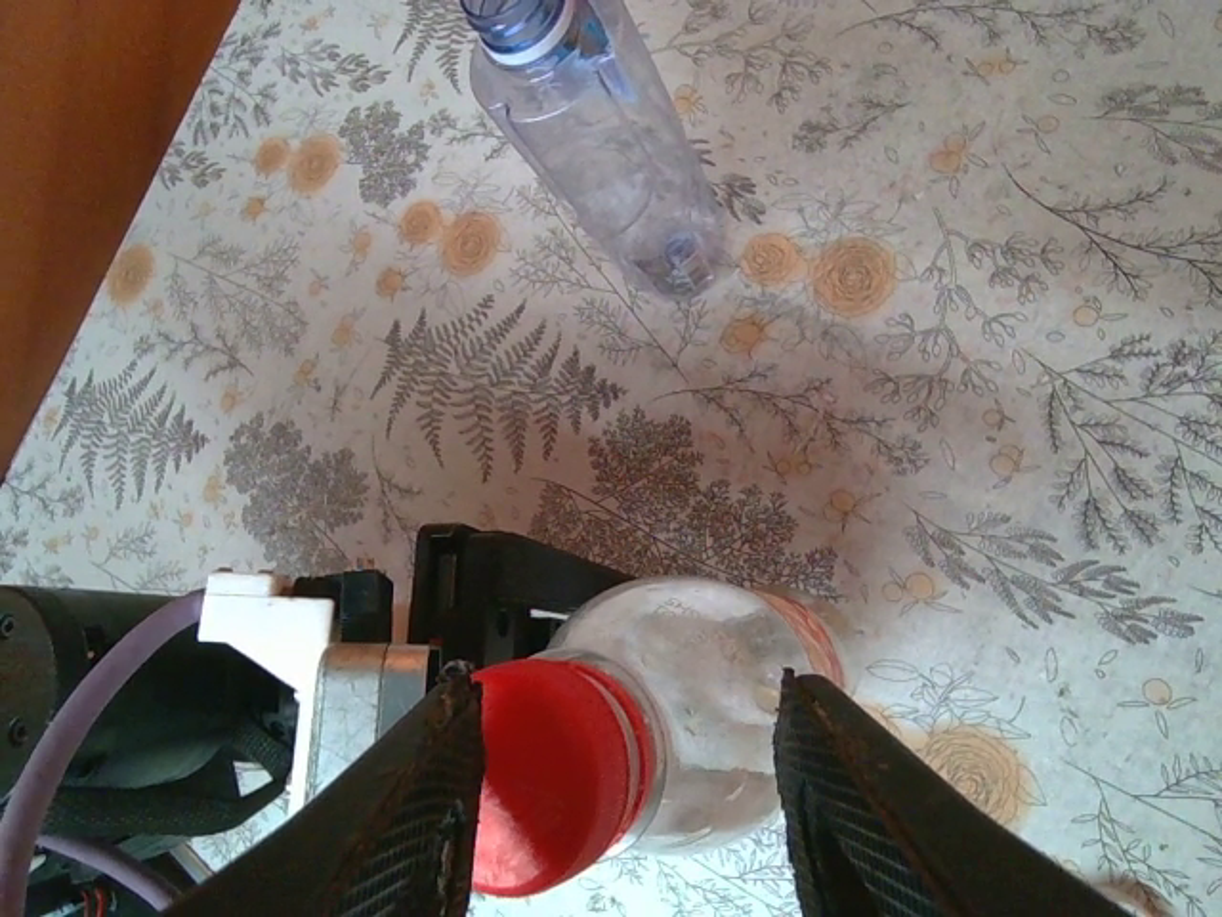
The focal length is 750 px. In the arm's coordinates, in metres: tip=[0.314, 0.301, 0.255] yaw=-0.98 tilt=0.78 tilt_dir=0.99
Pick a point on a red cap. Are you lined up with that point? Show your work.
Red cap: at (554, 774)
Spot straight below the gripper: (833, 663)
Offset right in the picture ≈ -0.012 m
Offset up in the picture ≈ -0.009 m
Picture right, in the arm's axes = (cos(yaw), sin(yaw)) = (cos(-0.98), sin(-0.98)) = (0.557, -0.830)
Picture up, in the arm's axes = (-sin(yaw), cos(yaw)) = (0.830, 0.557)
Move = offset right · picture right + offset up · picture up = -0.012 · (0.557, -0.830) + (-0.009) · (0.830, 0.557) = (-0.014, 0.005) m
New position = tip + move = (0.314, 0.301) + (-0.014, 0.005) = (0.300, 0.306) m
Length of the move = √((-0.014)² + 0.005²) = 0.015 m
Lined up (within 0.02 m)? 0.015 < 0.02, so yes
